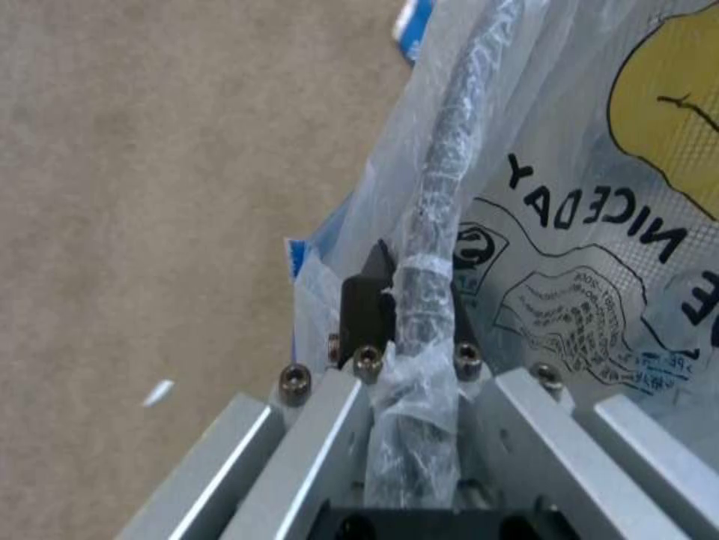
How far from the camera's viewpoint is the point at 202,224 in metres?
0.414

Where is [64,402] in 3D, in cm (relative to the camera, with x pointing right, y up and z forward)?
(-30.0, -9.8, 36.0)

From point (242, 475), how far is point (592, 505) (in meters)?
0.066

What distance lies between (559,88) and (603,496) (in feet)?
0.497

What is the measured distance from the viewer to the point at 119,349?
0.380m

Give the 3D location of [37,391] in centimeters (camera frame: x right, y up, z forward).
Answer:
(-32.6, -9.0, 36.0)

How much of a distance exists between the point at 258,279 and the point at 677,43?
14.61 inches

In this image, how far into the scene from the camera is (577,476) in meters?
0.065

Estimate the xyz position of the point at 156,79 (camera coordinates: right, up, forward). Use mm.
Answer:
(-265, 187, 464)

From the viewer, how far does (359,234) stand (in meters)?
0.195

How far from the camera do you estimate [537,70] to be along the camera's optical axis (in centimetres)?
15.6

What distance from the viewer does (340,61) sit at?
1.674ft

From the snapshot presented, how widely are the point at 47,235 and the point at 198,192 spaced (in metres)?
0.168

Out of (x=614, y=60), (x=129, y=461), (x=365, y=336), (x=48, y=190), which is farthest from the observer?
(x=48, y=190)

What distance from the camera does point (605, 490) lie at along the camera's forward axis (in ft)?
0.206

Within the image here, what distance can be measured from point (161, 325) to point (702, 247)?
439mm

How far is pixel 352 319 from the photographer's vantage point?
0.125 m

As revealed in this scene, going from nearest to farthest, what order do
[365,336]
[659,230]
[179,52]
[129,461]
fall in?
[365,336]
[659,230]
[129,461]
[179,52]

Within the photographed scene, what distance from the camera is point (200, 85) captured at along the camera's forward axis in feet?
1.533

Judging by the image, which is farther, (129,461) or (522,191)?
(129,461)

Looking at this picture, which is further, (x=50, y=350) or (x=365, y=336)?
(x=50, y=350)

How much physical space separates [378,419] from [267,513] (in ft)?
0.132

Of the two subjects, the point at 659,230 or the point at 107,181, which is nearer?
the point at 659,230
